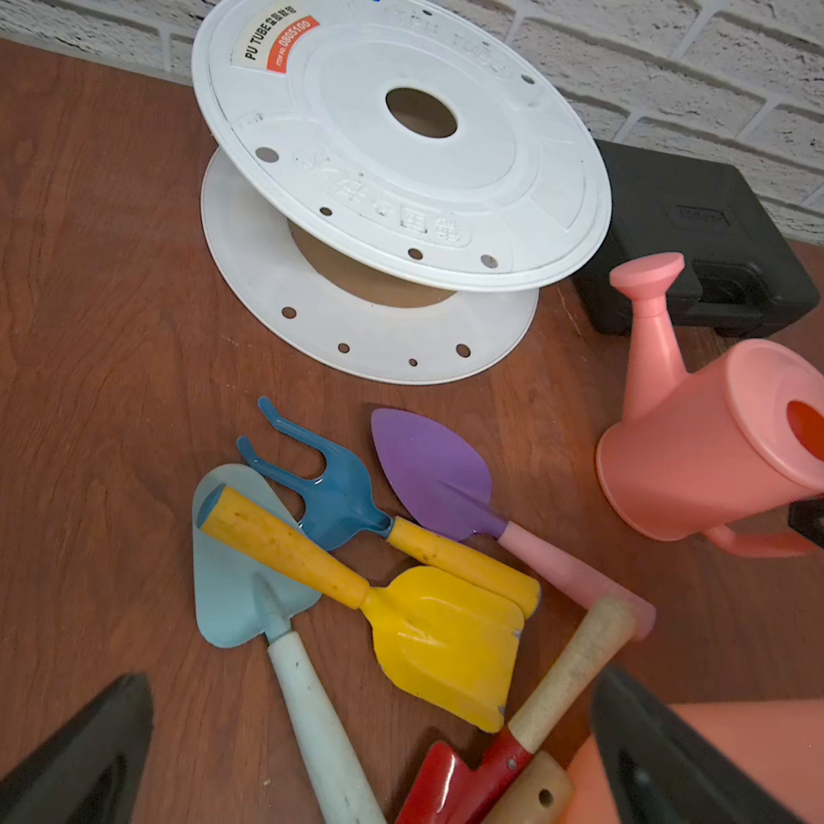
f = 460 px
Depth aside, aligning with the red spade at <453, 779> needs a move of 40 millimeters to the right and 164 millimeters down.
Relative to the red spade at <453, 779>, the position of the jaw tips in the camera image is higher.
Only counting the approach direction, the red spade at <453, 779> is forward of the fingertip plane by 69 millimeters.
